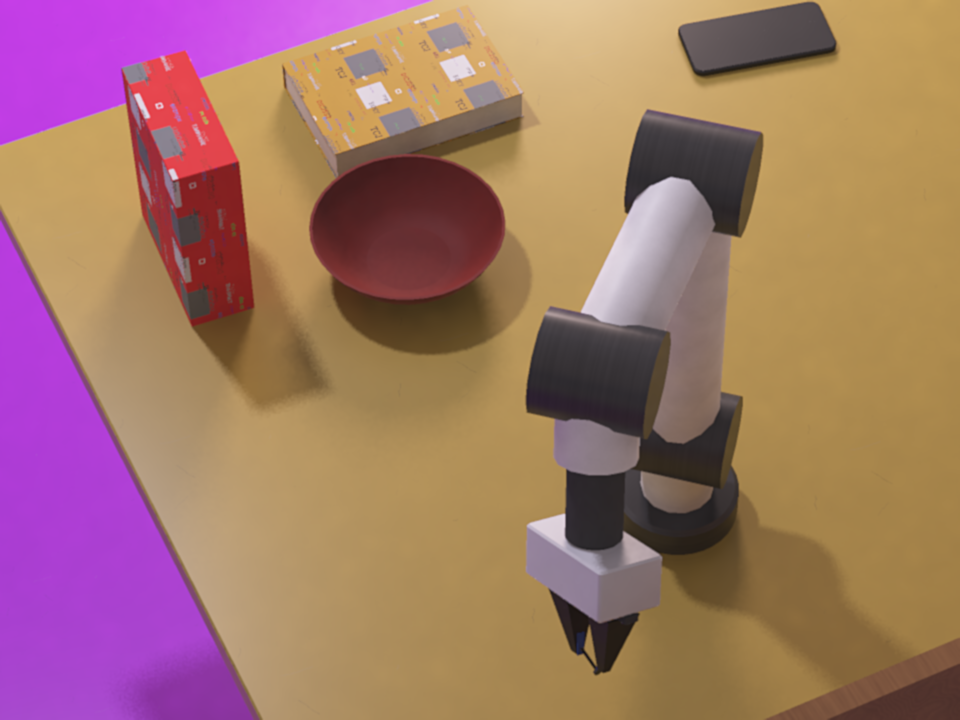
Is the bowl @ (407, 228) more distant from the camera than 2 meters? Format: JSON
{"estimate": true}
depth from camera for the box @ (189, 187)
Measure in m. Format: JSON
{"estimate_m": 2.69}
Tell me the distance from the viewpoint to the phone @ (756, 38). Measure in m. Format: JSON
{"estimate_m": 3.06}
Now determine: the surface at (586, 330) or the book @ (403, 89), which is farther from the camera? Format: JSON
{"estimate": "book @ (403, 89)"}
What's the depth of the surface at (141, 196) in this frame in m? Format: JSON
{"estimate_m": 2.88}
What depth does the camera see the surface at (314, 24) at in m? Format: JSON
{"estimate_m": 4.03}
Depth estimate for the surface at (443, 571), please. Measure in m. Format: JSON
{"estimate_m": 2.64}
